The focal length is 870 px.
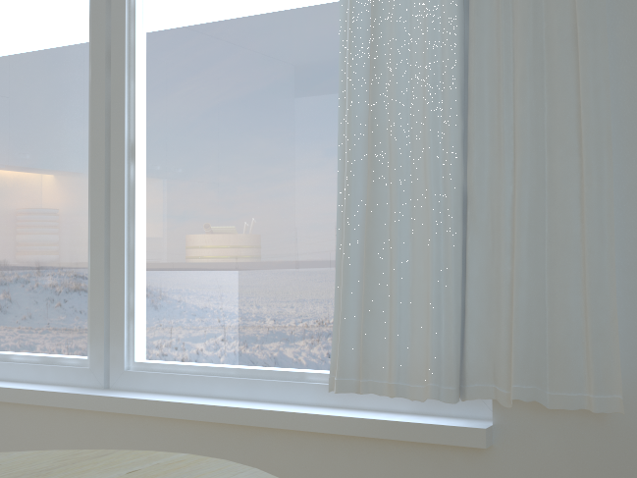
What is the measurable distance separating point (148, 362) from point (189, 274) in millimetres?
325

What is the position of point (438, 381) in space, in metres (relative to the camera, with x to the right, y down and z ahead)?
(0.29, 0.34, 2.10)

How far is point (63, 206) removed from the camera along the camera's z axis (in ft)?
10.2

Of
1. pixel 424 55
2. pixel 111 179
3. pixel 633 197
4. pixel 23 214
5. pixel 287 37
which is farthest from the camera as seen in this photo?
pixel 23 214

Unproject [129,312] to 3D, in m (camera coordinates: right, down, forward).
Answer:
(-0.62, 0.24, 2.92)

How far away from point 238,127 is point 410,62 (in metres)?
0.71

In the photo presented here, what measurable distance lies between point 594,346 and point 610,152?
451mm

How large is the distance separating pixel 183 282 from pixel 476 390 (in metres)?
1.11

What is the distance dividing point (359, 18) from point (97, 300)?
1328mm

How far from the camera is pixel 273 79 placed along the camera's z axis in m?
2.65

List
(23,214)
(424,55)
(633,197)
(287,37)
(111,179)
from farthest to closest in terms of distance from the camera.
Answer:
(23,214)
(111,179)
(287,37)
(424,55)
(633,197)

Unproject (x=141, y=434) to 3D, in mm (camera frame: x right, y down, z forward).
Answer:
(-548, 608, 2777)

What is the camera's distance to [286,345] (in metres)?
2.61

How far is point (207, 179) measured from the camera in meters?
2.77

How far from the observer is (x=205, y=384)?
8.94ft

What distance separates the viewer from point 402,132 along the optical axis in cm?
220

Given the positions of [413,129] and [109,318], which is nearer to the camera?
[413,129]

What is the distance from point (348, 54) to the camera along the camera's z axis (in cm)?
231

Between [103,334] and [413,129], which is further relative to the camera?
[103,334]

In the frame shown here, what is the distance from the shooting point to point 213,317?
9.04ft

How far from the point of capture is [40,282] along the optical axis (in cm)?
315

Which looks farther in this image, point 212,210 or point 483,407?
point 212,210

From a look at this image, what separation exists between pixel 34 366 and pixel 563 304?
1931mm
